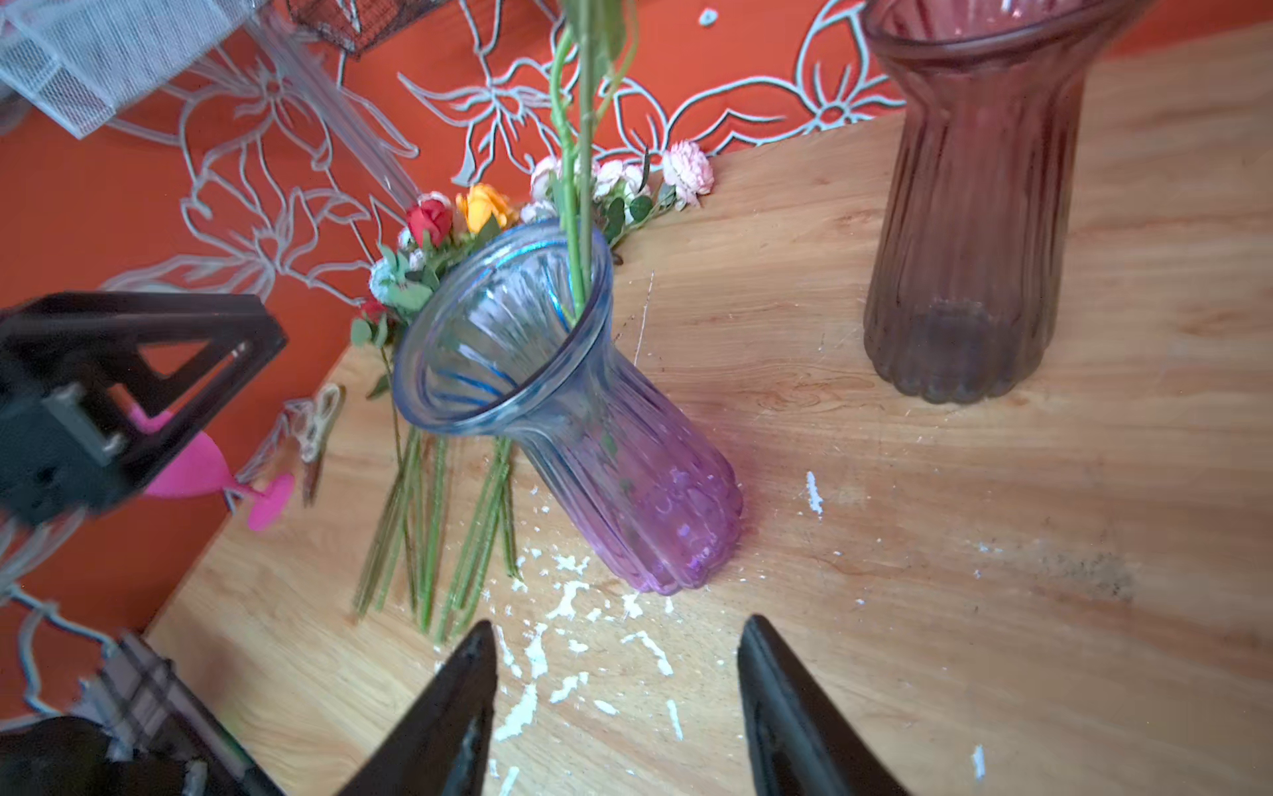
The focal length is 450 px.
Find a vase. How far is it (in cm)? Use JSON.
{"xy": [541, 391], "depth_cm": 14.5}
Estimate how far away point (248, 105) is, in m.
0.666
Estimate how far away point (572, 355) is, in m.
0.148
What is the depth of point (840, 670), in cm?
24.7
